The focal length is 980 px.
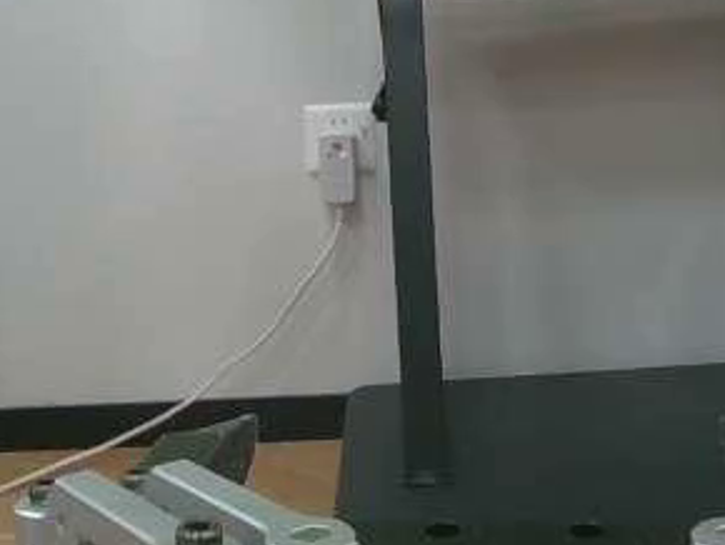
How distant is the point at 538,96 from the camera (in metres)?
1.20

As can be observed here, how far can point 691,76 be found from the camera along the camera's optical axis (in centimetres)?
117.8

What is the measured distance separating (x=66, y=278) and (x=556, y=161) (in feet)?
2.12

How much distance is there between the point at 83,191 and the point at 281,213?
0.825 feet

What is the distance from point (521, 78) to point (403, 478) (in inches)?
20.65

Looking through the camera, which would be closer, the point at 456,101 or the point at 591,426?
the point at 591,426

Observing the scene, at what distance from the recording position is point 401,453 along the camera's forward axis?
1.02 meters

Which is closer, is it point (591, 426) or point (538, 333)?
point (591, 426)

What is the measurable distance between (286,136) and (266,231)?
4.89 inches

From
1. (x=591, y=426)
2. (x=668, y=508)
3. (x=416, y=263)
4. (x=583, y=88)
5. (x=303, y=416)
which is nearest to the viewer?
(x=668, y=508)

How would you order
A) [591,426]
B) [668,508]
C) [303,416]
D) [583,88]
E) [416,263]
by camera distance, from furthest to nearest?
[303,416] > [583,88] > [591,426] > [416,263] > [668,508]

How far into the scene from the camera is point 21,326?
131.3 centimetres

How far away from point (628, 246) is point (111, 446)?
710mm

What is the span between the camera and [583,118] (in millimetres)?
1199

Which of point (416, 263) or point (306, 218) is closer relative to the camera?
point (416, 263)

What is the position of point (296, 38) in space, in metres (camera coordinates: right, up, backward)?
(-0.081, 0.289, -1.204)

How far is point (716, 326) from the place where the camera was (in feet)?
4.08

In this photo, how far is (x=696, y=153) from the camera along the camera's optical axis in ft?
3.93

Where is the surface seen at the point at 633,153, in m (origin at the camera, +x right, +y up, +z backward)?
(0.341, 0.150, -1.205)

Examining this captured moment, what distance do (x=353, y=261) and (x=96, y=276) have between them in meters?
0.33

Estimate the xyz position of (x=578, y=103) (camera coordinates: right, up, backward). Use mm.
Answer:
(270, 211, -1196)

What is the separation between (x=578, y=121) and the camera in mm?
1201

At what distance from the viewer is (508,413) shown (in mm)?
1112
